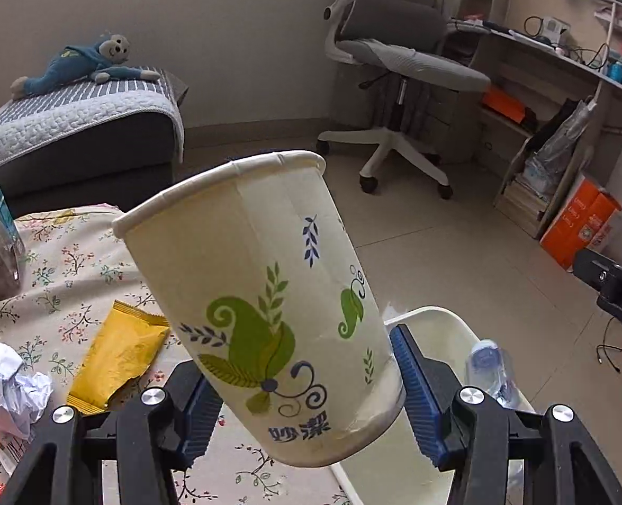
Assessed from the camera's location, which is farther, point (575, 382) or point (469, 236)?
point (469, 236)

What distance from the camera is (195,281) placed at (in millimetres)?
65

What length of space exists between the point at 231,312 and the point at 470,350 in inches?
14.16

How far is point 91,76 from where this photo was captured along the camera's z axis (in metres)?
0.620

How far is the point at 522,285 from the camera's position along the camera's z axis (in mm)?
850

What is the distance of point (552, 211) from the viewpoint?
98.7 centimetres

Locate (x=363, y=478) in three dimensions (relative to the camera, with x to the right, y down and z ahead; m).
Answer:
(0.062, 0.268, 0.318)

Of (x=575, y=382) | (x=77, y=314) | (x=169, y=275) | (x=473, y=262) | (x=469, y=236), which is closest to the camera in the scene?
(x=169, y=275)

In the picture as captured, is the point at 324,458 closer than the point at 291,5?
Yes

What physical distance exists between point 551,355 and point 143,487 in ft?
3.022

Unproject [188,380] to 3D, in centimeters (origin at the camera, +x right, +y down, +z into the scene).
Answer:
(-3.5, 3.7, 8.4)

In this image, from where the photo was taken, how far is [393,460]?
34.0cm

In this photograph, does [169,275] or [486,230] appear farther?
[486,230]

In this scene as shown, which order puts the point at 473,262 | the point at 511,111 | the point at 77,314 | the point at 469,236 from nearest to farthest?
the point at 77,314 → the point at 473,262 → the point at 469,236 → the point at 511,111

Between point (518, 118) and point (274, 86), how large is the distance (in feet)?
3.547

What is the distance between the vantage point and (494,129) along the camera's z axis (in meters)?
1.419

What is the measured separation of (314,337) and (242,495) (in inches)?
8.44

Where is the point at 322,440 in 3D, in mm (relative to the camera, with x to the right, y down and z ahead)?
(3, 48, 75)

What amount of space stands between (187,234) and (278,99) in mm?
1375

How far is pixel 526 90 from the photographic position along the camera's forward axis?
1.160 m

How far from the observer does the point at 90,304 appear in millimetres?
307

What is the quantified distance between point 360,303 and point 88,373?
273mm

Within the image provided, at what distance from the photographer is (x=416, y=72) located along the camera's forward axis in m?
0.788
